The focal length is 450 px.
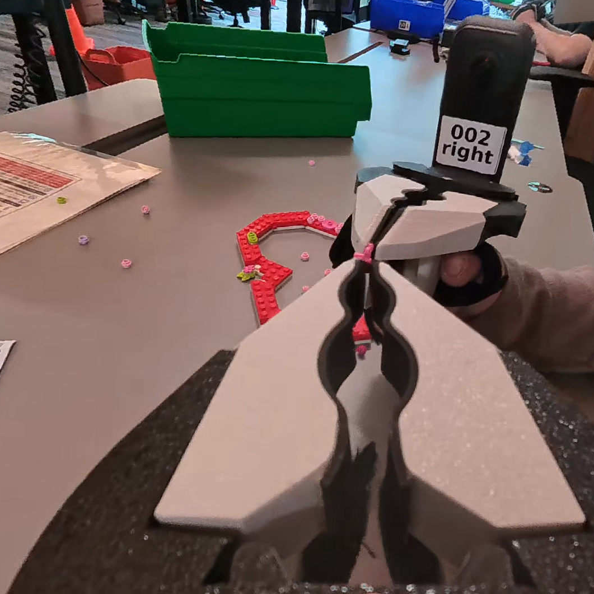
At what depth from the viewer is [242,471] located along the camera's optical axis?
0.237 feet

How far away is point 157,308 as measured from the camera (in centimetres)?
36.3

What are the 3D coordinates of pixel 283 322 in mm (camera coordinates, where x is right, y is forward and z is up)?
(-2, 106, -6)

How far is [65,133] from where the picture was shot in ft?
2.051

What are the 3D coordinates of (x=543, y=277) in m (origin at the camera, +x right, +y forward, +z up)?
(0.173, 0.292, 0.013)

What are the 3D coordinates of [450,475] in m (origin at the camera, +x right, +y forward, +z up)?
(0.024, 0.066, -0.028)

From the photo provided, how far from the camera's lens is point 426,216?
0.551 ft

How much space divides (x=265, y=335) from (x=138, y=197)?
44.2 cm

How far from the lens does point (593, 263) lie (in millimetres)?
444

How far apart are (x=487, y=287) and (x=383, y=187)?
3.13 inches

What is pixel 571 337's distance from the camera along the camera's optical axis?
0.948 ft

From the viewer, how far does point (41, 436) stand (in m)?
0.274

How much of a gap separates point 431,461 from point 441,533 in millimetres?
11

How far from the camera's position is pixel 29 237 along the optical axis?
0.431m

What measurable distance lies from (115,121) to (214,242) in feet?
1.125

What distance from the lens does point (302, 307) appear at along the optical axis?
111 mm
